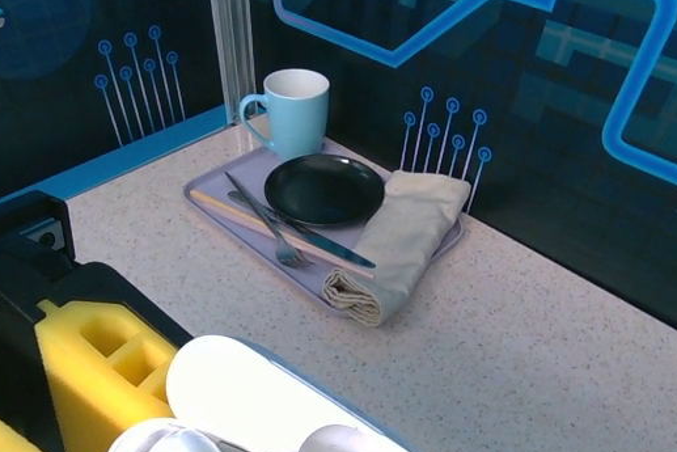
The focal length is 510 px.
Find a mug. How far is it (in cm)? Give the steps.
Pixel: (293, 100)
Endpoints: (280, 157), (286, 70)
Apparent size = sqrt((286 - 280)^2 + (157 - 70)^2) = 87 px
Physical size: about 11.2 cm
Distance = focal length * physical size / apparent size = 510 * 11.2 / 87 = 65.7 cm
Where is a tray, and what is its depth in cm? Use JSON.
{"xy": [250, 167], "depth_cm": 69.3}
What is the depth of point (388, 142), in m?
0.69
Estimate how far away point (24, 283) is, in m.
0.12
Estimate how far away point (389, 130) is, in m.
0.68
